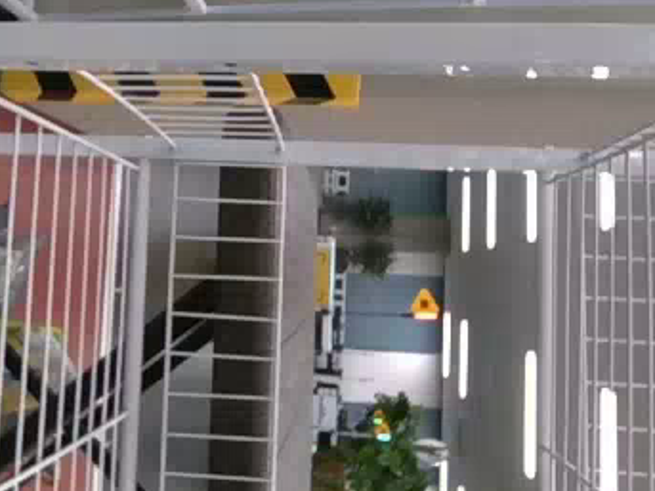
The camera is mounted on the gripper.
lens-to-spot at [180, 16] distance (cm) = 154.3
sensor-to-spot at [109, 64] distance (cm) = 26.2
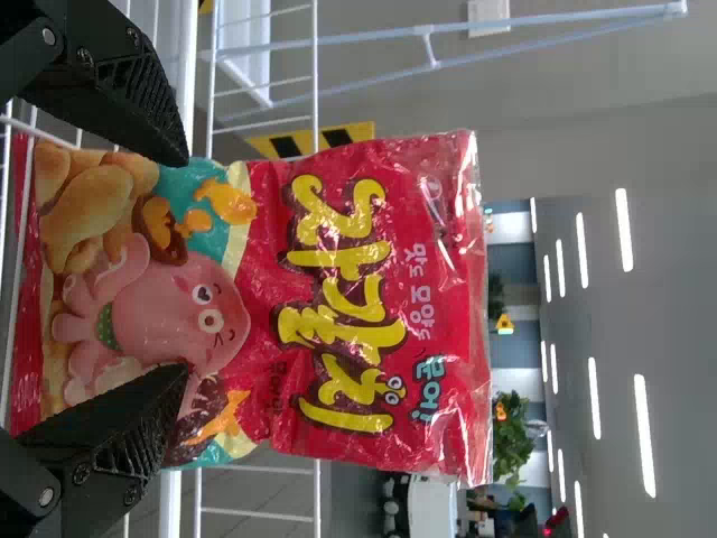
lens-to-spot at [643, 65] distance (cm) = 116.2
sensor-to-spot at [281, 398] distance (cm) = 19.0
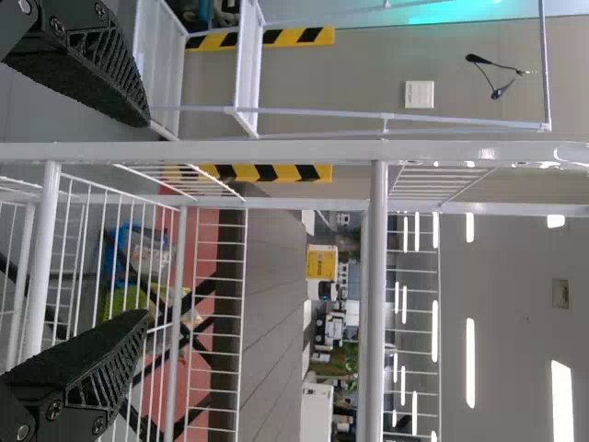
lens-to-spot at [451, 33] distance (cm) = 156.1
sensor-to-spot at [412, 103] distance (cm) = 154.0
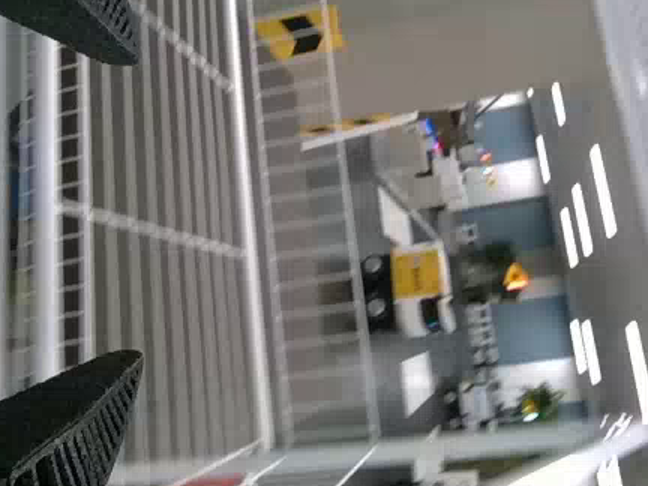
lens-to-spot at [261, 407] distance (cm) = 52.2
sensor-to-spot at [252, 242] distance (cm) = 54.9
